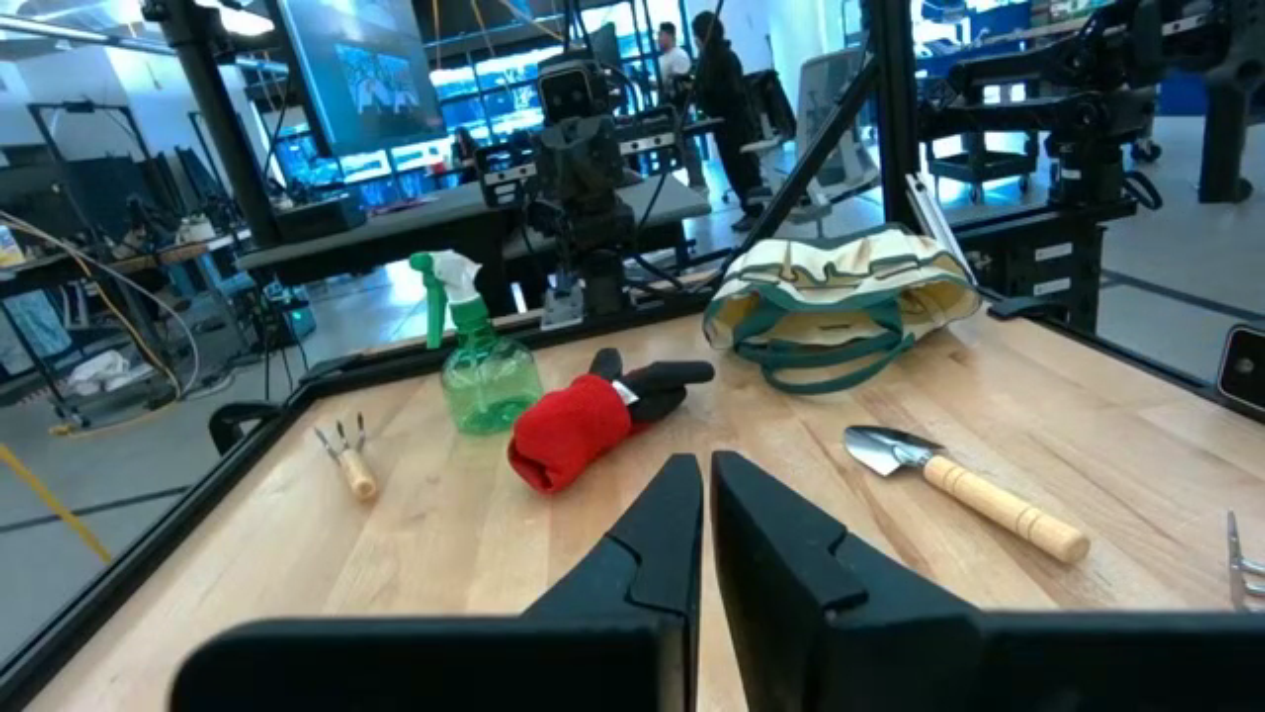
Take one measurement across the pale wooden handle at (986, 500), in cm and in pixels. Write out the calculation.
True size ~ 9.1 cm
Endpoints: (925, 466), (1086, 555)
Size in the image = sqrt((1086 - 925)**2 + (555 - 466)**2) = 184 px
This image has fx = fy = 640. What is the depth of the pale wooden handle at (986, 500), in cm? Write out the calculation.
Depth = focal length * true size / size in the image = 640 * 9.1 / 184 = 31.7 cm
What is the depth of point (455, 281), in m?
0.539
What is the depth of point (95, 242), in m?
3.795
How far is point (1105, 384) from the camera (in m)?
0.439
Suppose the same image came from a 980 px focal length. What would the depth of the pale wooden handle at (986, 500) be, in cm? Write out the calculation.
Depth = focal length * true size / size in the image = 980 * 9.1 / 184 = 48.5 cm
